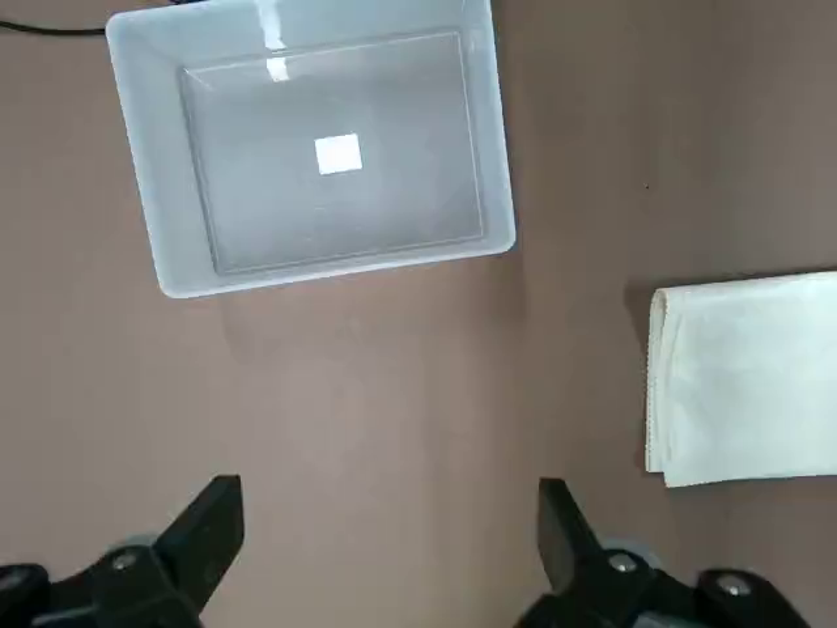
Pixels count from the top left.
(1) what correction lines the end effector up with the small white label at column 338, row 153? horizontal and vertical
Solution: left by 8.6 centimeters / up by 17.8 centimeters
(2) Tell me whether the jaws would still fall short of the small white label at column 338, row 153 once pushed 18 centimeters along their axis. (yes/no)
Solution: yes
